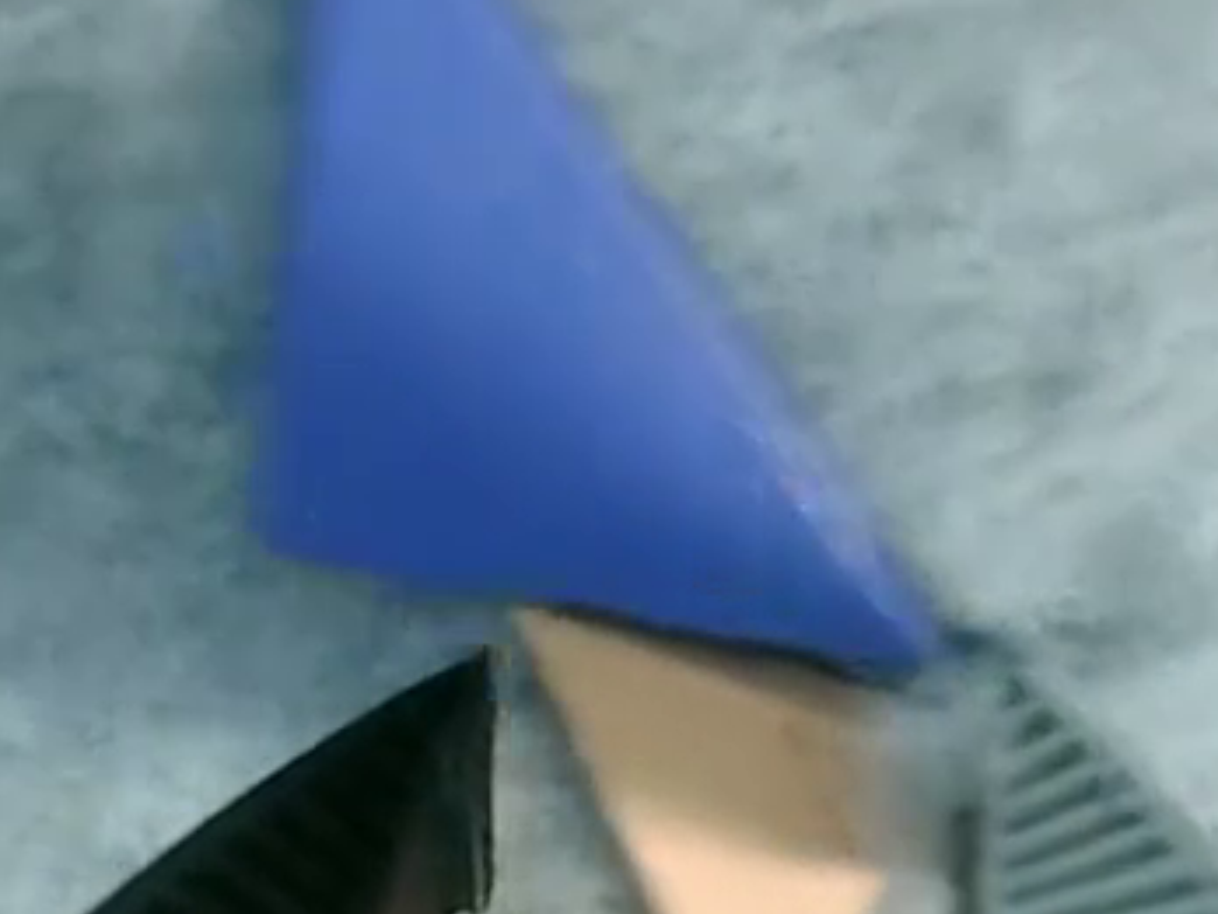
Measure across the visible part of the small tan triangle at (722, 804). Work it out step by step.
Real size ≈ 2.1 cm
Edges: (625, 853), (869, 731)
Size in the image = √((869 - 625)² + (853 - 731)²) = 273 px
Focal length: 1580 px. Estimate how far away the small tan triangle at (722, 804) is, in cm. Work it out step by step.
Depth = focal length × real size / size in the image = 1580 × 2.1 / 273 = 12.2 cm
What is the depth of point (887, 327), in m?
0.106
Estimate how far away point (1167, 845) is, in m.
0.101
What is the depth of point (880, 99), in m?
0.099
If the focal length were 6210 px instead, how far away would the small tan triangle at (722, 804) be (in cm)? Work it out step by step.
Depth = focal length × real size / size in the image = 6210 × 2.1 / 273 = 47.8 cm
